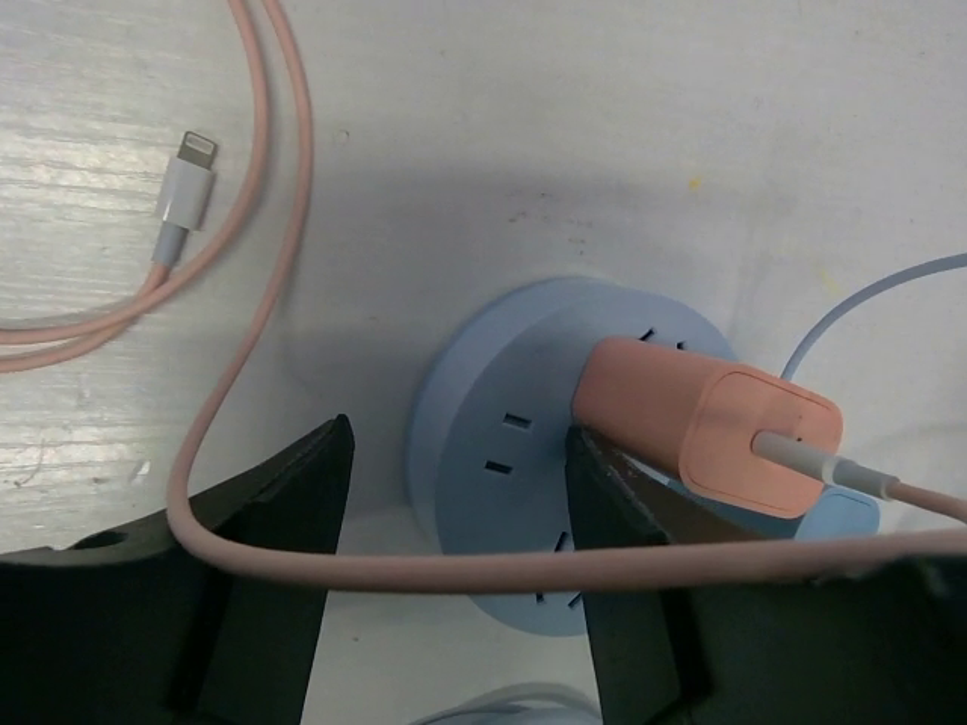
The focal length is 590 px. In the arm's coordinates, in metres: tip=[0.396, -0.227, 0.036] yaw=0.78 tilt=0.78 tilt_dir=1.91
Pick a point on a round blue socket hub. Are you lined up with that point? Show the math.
Round blue socket hub: at (491, 414)
Where the gripper would land, going straight down: (457, 436)
Gap right in the image ≈ 0.007 m
Gap up in the image ≈ 0.006 m
Image right, in the arm's axes = (cos(yaw), sin(yaw)) = (cos(0.78), sin(0.78)) = (0.711, 0.703)
Image up, in the arm's axes = (-sin(yaw), cos(yaw)) = (-0.703, 0.711)
Move = gap right × image right + gap up × image up = 0.007 × (0.711, 0.703) + 0.006 × (-0.703, 0.711) = (0.001, 0.009) m
Target = tip + move = (0.396, -0.227) + (0.001, 0.009) = (0.397, -0.218) m
Length of the move = √(0.001² + 0.009²) = 0.009 m
Lined up (within 0.02 m)? 0.009 < 0.02, so yes
